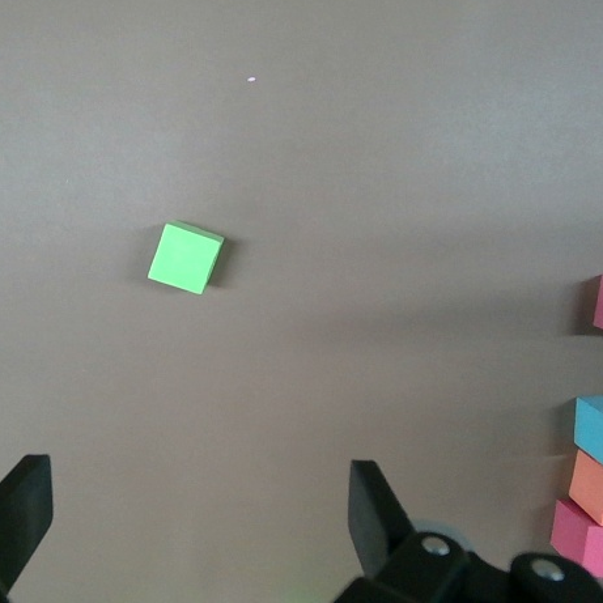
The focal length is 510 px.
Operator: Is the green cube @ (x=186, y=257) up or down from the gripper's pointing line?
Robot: Up.
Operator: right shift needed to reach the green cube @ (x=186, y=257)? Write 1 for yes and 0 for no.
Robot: 0
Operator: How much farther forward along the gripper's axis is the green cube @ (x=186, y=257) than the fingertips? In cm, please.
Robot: Roughly 37 cm.
